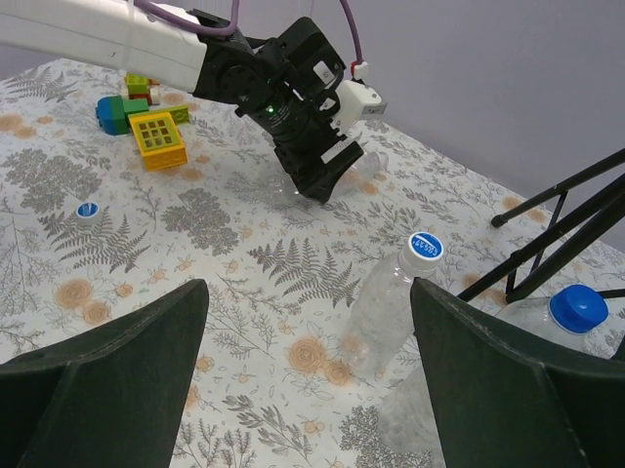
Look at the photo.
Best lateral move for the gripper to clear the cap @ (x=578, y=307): left.
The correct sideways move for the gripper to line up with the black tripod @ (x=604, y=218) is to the right.
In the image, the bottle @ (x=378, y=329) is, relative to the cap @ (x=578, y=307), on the left.
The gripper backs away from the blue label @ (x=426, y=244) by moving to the left.
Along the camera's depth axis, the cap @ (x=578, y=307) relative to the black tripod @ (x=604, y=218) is closer.
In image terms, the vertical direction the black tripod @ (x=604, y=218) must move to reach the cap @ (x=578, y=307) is down.
